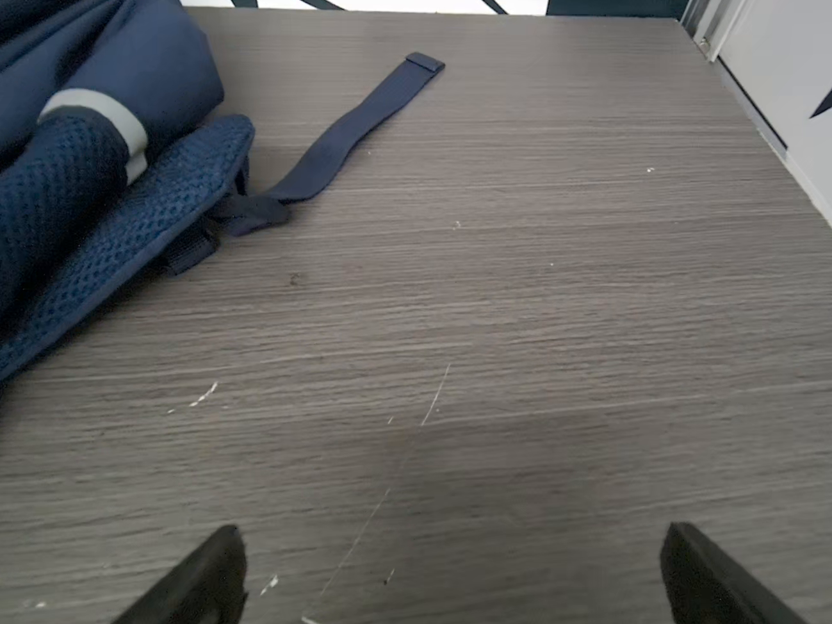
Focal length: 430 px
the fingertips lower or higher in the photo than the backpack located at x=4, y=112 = lower
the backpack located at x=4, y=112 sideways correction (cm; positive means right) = -18
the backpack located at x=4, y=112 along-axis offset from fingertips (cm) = 12
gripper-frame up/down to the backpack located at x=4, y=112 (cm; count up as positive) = 7
